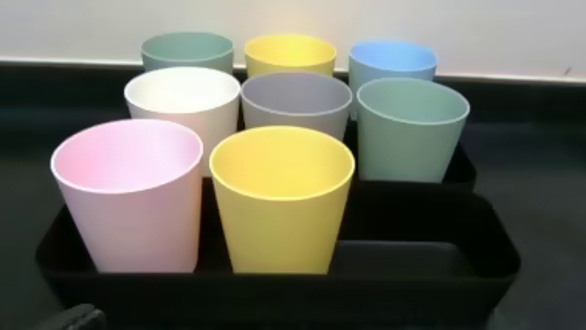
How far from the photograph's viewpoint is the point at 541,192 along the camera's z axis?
0.403 metres

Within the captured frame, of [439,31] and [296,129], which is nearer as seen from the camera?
[296,129]

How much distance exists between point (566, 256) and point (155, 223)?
27.5 cm

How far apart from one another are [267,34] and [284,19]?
0.070 ft

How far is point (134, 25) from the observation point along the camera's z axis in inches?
19.06

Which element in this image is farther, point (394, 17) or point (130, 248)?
point (394, 17)

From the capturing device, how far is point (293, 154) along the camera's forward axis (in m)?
0.292

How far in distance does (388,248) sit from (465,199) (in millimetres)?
62

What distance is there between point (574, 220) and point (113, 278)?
329 millimetres

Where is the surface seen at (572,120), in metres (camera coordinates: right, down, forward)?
(0.287, -0.046, 0.500)

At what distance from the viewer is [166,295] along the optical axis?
0.865ft

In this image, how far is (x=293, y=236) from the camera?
0.252 metres

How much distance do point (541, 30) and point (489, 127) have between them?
0.102m

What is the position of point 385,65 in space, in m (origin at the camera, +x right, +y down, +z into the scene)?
(0.081, -0.085, 0.436)

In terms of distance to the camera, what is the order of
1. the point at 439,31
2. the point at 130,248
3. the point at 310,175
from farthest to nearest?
the point at 439,31 → the point at 310,175 → the point at 130,248

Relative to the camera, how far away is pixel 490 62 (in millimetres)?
482

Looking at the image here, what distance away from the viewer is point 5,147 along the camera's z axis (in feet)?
1.465

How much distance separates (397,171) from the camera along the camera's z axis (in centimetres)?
34.6

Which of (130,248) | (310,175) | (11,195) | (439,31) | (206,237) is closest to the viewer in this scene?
(130,248)

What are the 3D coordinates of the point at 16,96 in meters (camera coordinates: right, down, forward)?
(-0.264, -0.065, 0.499)

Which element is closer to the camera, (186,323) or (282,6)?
(186,323)

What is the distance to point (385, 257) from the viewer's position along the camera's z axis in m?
0.334

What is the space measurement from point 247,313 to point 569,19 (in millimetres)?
401
